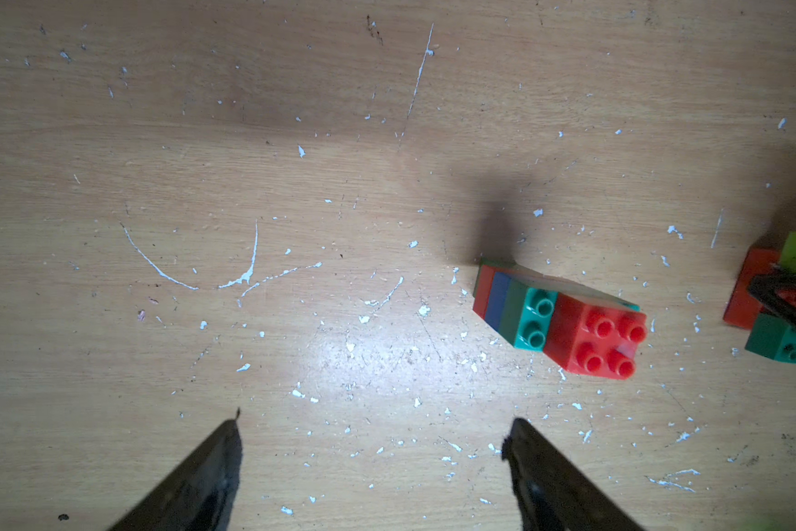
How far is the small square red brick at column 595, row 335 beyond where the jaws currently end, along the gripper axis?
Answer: About 4.6 cm
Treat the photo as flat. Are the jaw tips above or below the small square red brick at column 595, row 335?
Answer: Below
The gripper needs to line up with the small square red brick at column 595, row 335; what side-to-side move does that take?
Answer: Right 10.4 cm
